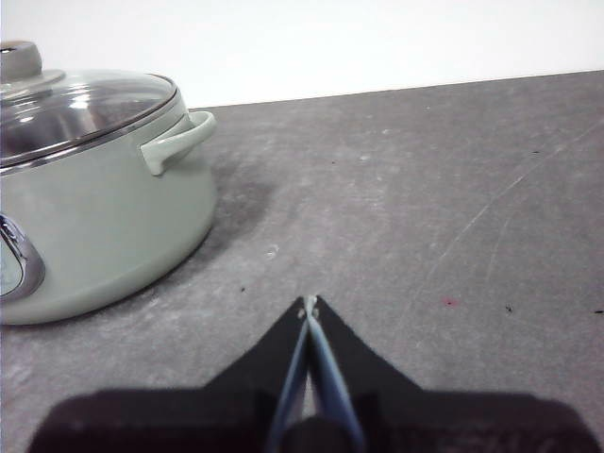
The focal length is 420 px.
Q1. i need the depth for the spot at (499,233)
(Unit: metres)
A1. Roughly 0.351 m

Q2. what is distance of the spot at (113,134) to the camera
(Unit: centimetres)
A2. Roughly 29.5 cm

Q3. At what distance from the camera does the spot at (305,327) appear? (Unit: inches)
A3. Roughly 4.3 in

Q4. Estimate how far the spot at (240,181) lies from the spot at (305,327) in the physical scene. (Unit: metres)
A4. Roughly 0.428 m

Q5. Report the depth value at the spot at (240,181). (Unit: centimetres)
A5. Roughly 52.0 cm

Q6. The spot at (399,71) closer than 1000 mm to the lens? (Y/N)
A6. Y

